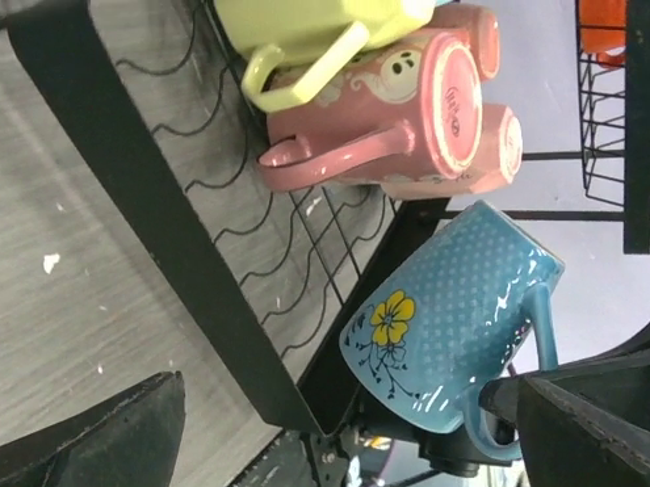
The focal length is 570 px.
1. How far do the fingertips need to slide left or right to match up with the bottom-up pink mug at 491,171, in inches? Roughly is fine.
Seen from the wrist camera, the bottom-up pink mug at 491,171 is offset from the fingertips by 4 inches right.
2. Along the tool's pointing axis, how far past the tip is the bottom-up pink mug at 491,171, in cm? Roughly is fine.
Ignoring sideways offset, the bottom-up pink mug at 491,171 is ahead of the fingertips along the tool axis by 31 centimetres.
